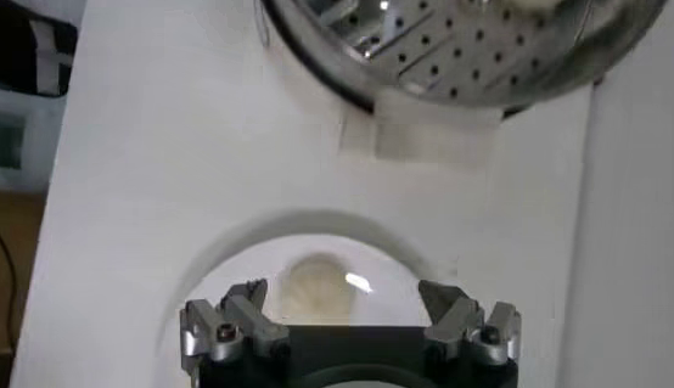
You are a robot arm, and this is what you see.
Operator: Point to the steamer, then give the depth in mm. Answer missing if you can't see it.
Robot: (419,54), 311 millimetres
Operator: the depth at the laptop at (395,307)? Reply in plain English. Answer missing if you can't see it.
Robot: missing
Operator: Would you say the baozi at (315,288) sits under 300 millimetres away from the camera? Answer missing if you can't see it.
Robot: no
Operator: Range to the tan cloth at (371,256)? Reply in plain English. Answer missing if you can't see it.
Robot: missing
